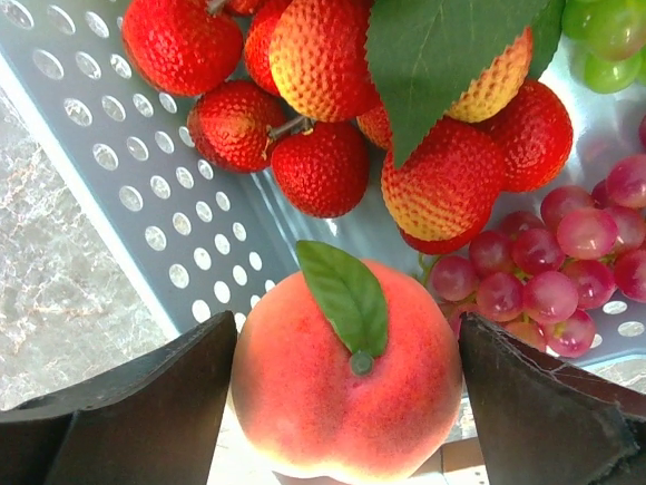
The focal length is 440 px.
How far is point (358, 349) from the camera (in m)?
0.115
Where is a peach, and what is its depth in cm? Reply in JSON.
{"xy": [331, 414], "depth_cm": 11.2}
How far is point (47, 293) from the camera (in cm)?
25.3
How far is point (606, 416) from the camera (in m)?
0.065
